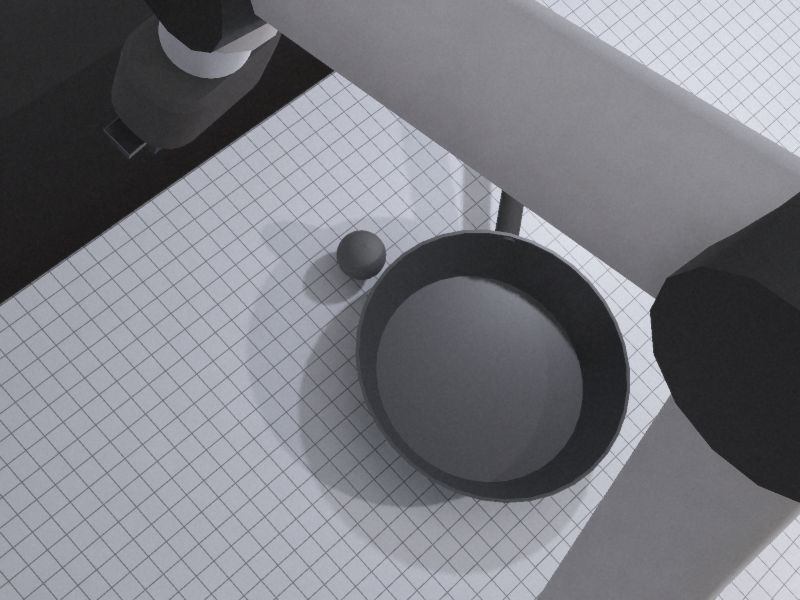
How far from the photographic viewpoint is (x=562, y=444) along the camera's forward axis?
1.129m

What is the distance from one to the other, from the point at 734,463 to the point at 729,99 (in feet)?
3.059

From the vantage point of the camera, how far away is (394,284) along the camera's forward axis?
1.119 meters

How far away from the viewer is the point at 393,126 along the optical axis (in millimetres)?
1209

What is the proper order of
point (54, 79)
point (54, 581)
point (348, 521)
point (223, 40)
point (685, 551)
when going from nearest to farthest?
1. point (685, 551)
2. point (223, 40)
3. point (54, 581)
4. point (348, 521)
5. point (54, 79)

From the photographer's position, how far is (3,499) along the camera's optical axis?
100.3 cm

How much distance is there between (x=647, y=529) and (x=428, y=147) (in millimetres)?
706

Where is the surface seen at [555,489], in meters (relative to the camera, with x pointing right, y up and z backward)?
(0.126, -0.154, -1.069)

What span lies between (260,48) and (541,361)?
509mm

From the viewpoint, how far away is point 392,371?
1.115 m

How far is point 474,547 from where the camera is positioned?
1.081 m

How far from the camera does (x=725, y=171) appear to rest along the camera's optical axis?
433 millimetres

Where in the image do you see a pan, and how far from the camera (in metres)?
[493,363], 1.141 metres

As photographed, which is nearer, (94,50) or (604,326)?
(604,326)

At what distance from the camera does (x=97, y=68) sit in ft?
4.227

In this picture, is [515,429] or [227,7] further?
[515,429]

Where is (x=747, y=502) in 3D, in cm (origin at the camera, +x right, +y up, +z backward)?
(12.9, -7.5, -49.1)

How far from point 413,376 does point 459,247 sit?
120mm
